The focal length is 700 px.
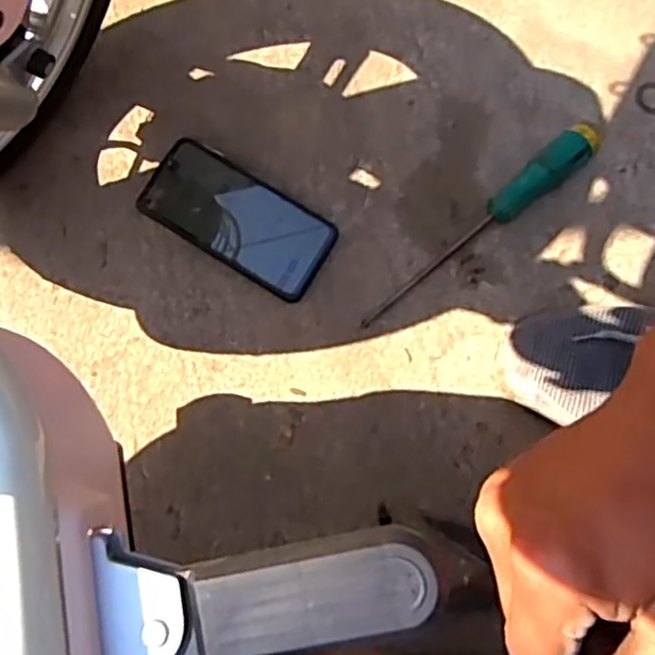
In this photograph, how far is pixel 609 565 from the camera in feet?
0.81

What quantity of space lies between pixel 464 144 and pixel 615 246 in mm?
154

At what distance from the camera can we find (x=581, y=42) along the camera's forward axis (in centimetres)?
65.5

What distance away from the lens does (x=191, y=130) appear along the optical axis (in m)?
0.60

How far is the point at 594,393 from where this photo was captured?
0.55 meters

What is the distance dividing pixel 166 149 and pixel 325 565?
0.44 m

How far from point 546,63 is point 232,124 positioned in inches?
11.68

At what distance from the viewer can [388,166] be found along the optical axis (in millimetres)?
624

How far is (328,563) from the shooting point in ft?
0.90

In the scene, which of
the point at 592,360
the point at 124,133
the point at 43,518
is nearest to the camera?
the point at 43,518

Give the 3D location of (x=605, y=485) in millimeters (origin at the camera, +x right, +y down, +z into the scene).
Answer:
(96, 54, 262)

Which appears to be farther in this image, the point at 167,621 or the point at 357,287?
the point at 357,287

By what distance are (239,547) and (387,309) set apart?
0.731 ft

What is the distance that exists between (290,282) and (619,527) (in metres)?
0.37

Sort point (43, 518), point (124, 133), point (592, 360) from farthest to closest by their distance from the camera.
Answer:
point (124, 133) > point (592, 360) > point (43, 518)

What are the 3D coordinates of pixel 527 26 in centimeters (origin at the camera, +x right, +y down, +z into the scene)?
(18.9, -28.5, 65.3)

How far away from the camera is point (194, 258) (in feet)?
1.94

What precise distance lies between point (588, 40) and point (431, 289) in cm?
28.9

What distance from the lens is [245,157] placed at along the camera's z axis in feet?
1.99

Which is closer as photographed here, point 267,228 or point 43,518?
point 43,518

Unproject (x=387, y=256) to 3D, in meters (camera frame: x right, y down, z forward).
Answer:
(0.051, -0.062, 0.607)

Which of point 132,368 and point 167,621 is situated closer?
point 167,621

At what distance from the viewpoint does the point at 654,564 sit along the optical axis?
24.8 cm
